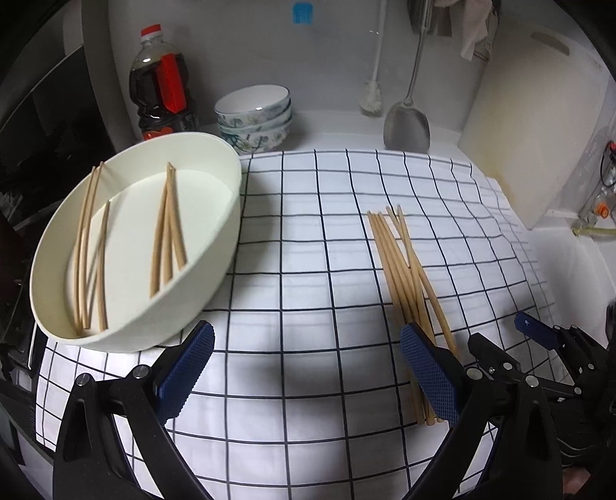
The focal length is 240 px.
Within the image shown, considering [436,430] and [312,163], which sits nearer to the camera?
[436,430]

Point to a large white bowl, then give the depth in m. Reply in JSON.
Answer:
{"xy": [216, 254], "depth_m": 0.166}

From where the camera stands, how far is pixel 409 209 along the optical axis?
0.291m

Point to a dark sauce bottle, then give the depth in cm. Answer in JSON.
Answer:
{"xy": [162, 89], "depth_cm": 22.6}

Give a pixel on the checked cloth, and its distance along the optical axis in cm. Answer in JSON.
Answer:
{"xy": [308, 239], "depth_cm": 25.7}

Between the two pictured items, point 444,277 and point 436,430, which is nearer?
point 436,430

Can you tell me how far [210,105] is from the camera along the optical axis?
342mm

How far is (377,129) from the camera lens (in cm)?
41.2

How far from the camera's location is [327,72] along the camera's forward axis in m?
0.322

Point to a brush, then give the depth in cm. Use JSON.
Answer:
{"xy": [372, 100], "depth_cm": 35.5}

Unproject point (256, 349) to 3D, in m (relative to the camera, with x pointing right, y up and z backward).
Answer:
(-0.043, -0.078, -0.186)

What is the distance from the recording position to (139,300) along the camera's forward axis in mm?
179

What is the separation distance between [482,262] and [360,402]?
0.229 metres

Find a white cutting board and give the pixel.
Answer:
(531, 127)

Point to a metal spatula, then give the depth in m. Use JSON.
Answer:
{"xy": [408, 123], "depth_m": 0.323}

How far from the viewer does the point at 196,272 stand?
14.8cm

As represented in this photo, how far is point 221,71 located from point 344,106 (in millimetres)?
237

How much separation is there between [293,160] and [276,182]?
0.045 metres

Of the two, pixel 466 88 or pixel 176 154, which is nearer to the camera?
pixel 176 154

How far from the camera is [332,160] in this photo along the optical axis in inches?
12.50

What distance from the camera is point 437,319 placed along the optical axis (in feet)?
0.670

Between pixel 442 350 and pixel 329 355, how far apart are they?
0.397ft

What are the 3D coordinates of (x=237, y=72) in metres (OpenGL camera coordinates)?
(-0.122, 0.317, -0.302)
